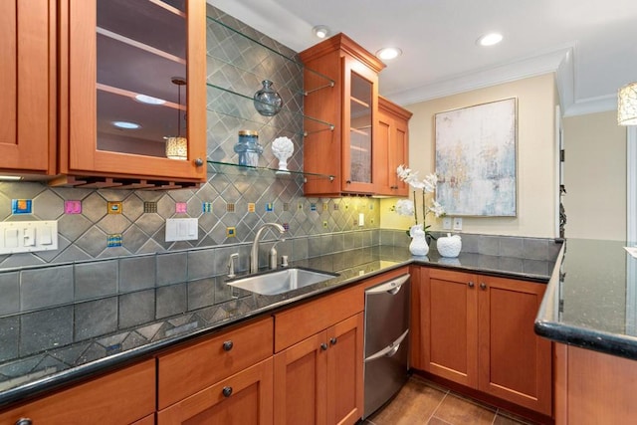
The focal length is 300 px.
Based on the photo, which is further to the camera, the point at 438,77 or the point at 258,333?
the point at 438,77

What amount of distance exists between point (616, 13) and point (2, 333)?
127 inches

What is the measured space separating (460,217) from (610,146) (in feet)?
6.87

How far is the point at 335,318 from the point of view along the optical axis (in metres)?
1.52

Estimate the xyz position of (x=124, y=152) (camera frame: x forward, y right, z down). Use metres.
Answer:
(1.05, -0.68, -0.21)

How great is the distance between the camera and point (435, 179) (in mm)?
2535

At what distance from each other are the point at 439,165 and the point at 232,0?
2014mm

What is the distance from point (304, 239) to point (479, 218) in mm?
1504

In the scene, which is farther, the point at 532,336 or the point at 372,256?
the point at 372,256

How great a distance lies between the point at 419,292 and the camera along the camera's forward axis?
2.21m

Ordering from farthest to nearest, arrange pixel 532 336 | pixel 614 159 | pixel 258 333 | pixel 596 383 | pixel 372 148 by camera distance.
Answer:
pixel 614 159 > pixel 372 148 > pixel 532 336 > pixel 258 333 > pixel 596 383

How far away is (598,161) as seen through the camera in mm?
3250

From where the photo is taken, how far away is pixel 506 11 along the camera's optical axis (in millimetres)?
1746

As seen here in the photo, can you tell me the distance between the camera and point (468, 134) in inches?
100

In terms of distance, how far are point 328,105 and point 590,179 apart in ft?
10.4

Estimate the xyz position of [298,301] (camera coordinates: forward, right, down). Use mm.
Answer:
(1299, -88, 382)

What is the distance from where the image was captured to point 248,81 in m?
1.86

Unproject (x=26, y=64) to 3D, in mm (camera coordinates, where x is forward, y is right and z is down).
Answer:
(855, -830, -421)

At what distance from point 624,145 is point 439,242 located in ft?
8.22

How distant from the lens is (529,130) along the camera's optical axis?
90.7 inches

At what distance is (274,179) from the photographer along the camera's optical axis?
79.0 inches

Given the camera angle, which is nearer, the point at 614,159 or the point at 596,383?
the point at 596,383

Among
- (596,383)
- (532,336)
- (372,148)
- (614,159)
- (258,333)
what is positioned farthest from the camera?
(614,159)
